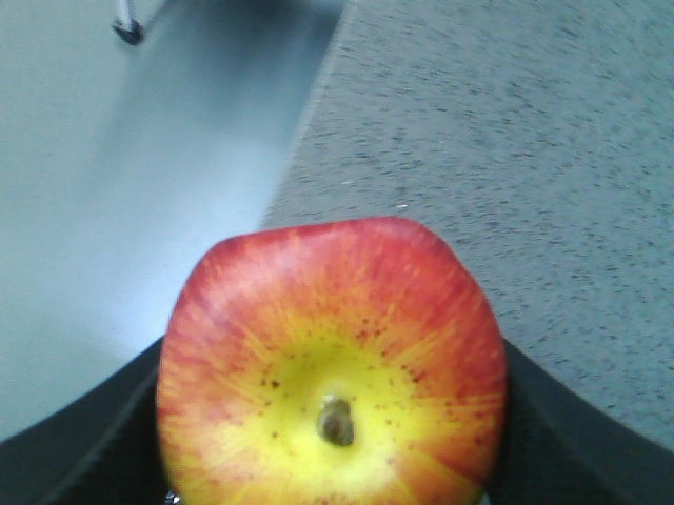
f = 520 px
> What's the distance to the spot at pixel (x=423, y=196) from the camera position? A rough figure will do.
0.29 m
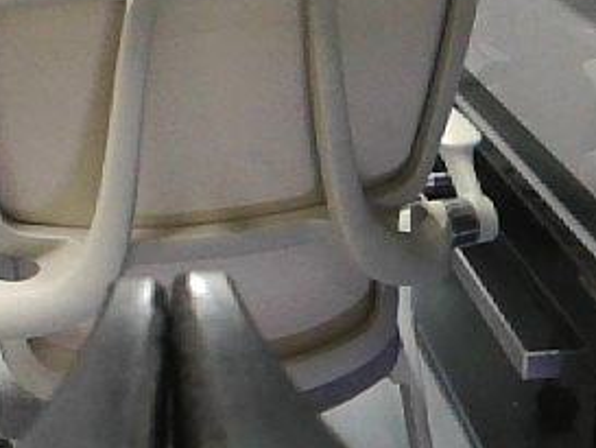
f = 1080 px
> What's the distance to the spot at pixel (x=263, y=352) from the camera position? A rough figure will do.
0.10 m
